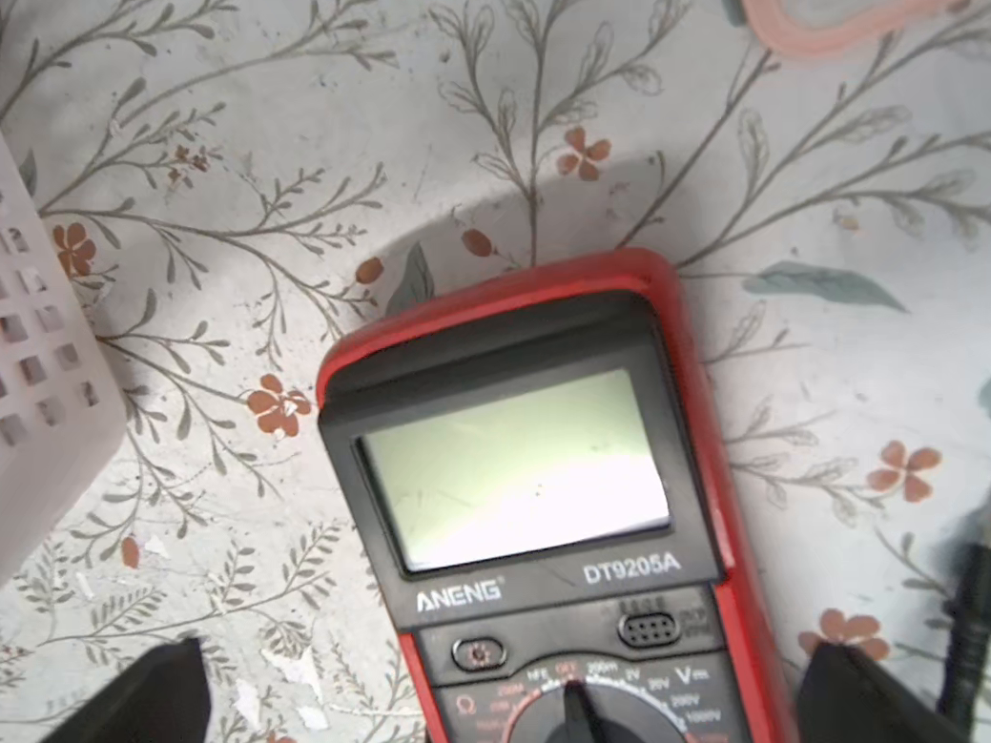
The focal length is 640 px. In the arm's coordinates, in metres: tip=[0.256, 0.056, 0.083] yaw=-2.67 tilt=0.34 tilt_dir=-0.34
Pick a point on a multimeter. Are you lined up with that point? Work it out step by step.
Multimeter: pixel (522, 438)
Going straight down, the gripper lands at: (568, 508)
Error right in the picture ~ -0.011 m
Error up in the picture ~ 0.016 m
Picture right, in the arm's axes = (cos(yaw), sin(yaw)) = (cos(-2.67), sin(-2.67)) = (-0.891, -0.454)
Picture up, in the arm's axes = (-sin(yaw), cos(yaw)) = (0.454, -0.891)
Move = error right * picture right + error up * picture up = -0.011 * (-0.891, -0.454) + 0.016 * (0.454, -0.891) = (0.017, -0.009) m
Goal = tip + move = (0.256, 0.056) + (0.017, -0.009) = (0.273, 0.047) m
Distance to move = sqrt(0.017**2 + (-0.009)**2) = 0.019 m
Lined up (within 0.02 m)? 0.019 < 0.02, so yes
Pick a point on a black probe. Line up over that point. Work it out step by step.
Black probe: pixel (973, 608)
Going straight down, the gripper lands at: (568, 508)
Error right in the picture ~ 0.091 m
Error up in the picture ~ -0.022 m
Picture right, in the arm's axes = (cos(yaw), sin(yaw)) = (cos(-2.67), sin(-2.67)) = (-0.891, -0.454)
Picture up, in the arm's axes = (-sin(yaw), cos(yaw)) = (0.454, -0.891)
Move = error right * picture right + error up * picture up = 0.091 * (-0.891, -0.454) + (-0.022) * (0.454, -0.891) = (-0.091, -0.022) m
Goal = tip + move = (0.256, 0.056) + (-0.091, -0.022) = (0.165, 0.034) m
Distance to move = sqrt((-0.091)**2 + (-0.022)**2) = 0.094 m
Lined up before moving (within 0.02 m)? 0.094 >= 0.02, so no
